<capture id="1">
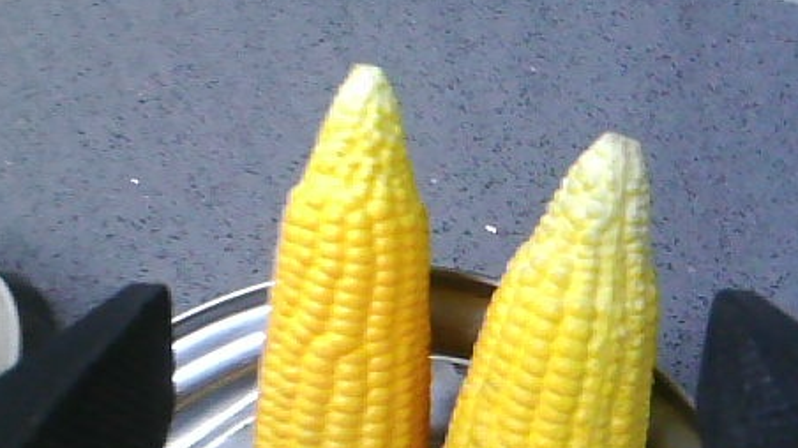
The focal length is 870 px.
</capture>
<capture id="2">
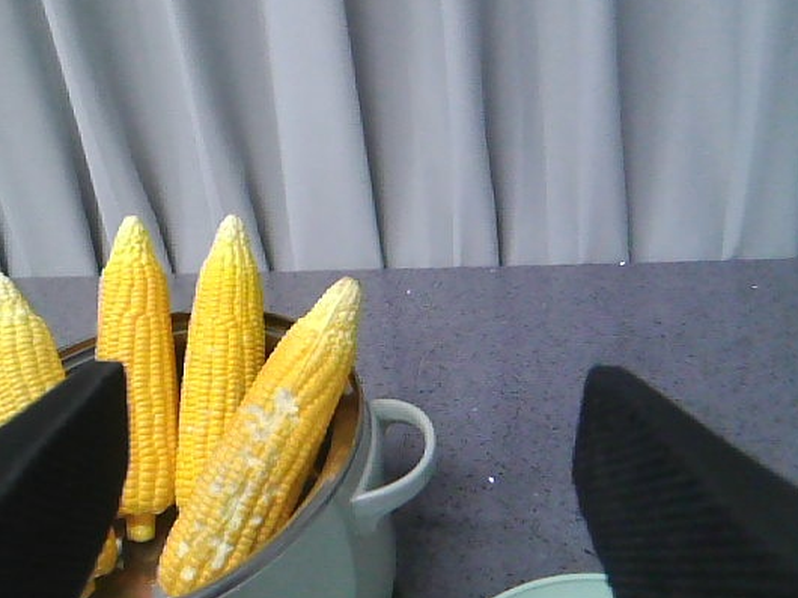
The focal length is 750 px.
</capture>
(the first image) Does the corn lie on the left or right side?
Right

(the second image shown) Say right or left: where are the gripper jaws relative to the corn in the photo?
Right

